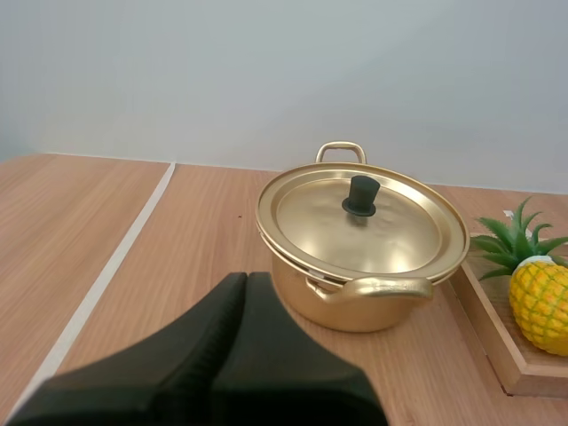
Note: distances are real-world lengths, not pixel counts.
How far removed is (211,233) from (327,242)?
6.41 inches

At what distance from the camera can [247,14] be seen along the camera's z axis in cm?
39.5

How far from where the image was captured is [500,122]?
17.97 inches

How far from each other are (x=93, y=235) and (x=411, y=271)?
0.307m

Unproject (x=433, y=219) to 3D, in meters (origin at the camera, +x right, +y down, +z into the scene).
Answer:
(0.123, 0.006, 0.295)

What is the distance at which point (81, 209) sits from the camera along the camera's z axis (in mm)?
388

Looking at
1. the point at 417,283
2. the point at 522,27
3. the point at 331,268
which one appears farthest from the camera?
the point at 522,27

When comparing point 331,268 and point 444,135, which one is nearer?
point 331,268

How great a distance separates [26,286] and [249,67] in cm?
32.8

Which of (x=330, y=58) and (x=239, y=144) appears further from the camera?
(x=239, y=144)

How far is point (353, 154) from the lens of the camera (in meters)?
0.482

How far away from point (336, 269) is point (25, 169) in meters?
0.455

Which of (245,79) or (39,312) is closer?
(39,312)

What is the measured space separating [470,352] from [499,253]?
0.321 feet

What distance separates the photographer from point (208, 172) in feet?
1.602

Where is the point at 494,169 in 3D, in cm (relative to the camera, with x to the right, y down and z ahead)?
(29.4, -6.2, 49.2)

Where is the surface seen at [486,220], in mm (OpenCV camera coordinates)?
(187, 8, 327)

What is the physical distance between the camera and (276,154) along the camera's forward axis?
487 millimetres

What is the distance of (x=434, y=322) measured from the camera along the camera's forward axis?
29.2 cm

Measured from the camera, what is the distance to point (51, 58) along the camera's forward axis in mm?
425

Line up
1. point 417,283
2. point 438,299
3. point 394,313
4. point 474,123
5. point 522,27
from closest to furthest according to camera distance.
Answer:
point 417,283 < point 394,313 < point 438,299 < point 522,27 < point 474,123

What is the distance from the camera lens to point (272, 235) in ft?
0.842

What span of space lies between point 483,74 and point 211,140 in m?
0.361
